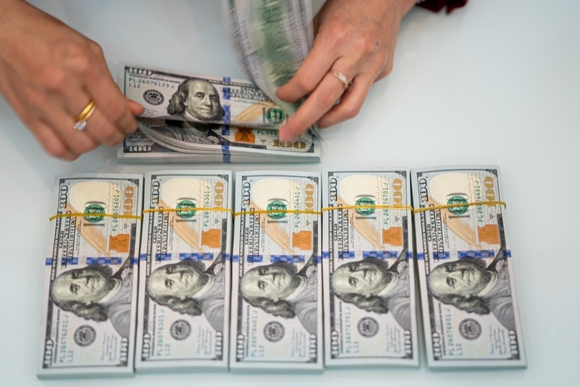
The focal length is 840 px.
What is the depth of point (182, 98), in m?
0.652
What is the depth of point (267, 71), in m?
0.647
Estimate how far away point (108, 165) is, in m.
0.662
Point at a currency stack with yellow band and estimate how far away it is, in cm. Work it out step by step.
Location: (91, 276)
Edges: (82, 375), (101, 174)
Size in the image = √((101 − 82)² + (375 − 174)²) = 202 px
Real size ≈ 14.9 cm
Depth = focal length × real size / size in the image = 840 × 14.9 / 202 = 62.0 cm
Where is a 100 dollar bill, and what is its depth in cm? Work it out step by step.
Location: (213, 146)
Edges: (120, 144), (319, 148)
Size in the image = √((319 − 120)² + (148 − 144)²) = 199 px
Real size ≈ 15.6 cm
Depth = focal length × real size / size in the image = 840 × 15.6 / 199 = 65.8 cm
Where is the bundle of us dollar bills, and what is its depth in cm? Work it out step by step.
Location: (204, 121)
Edges: (123, 91), (319, 146)
Size in the image = √((319 − 123)² + (146 − 91)²) = 204 px
Real size ≈ 16.0 cm
Depth = focal length × real size / size in the image = 840 × 16.0 / 204 = 65.9 cm
